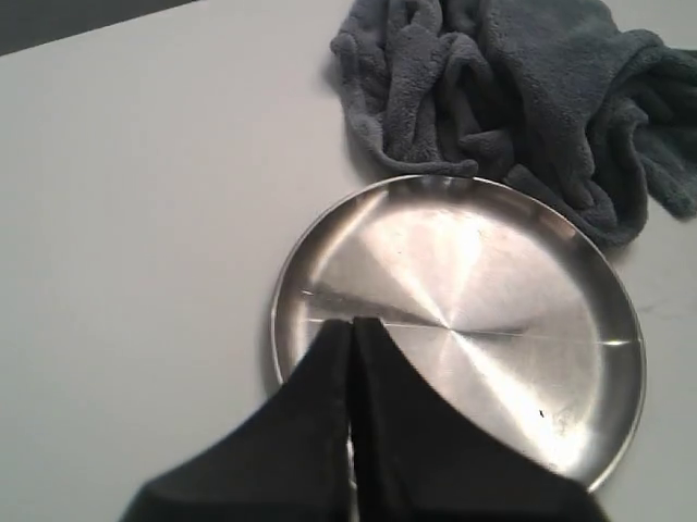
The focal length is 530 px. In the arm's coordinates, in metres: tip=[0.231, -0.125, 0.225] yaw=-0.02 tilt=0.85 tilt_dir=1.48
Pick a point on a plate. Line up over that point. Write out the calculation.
Plate: pixel (545, 327)
Spot straight below the gripper: (316, 473)
Error right in the picture ≈ 0.163 m
Error up in the picture ≈ 0.098 m
Picture right, in the arm's axes = (cos(yaw), sin(yaw)) = (cos(-0.02), sin(-0.02)) = (1.000, -0.020)
Picture up, in the arm's axes = (-sin(yaw), cos(yaw)) = (0.020, 1.000)
Move = error right × picture right + error up × picture up = 0.163 × (1.000, -0.020) + 0.098 × (0.020, 1.000) = (0.165, 0.095) m
Goal = tip + move = (0.231, -0.125) + (0.165, 0.095) = (0.396, -0.030) m
Length of the move = √(0.165² + 0.095²) = 0.190 m
Lined up before moving (within 0.02 m)? 0.190 ≥ 0.02, so no
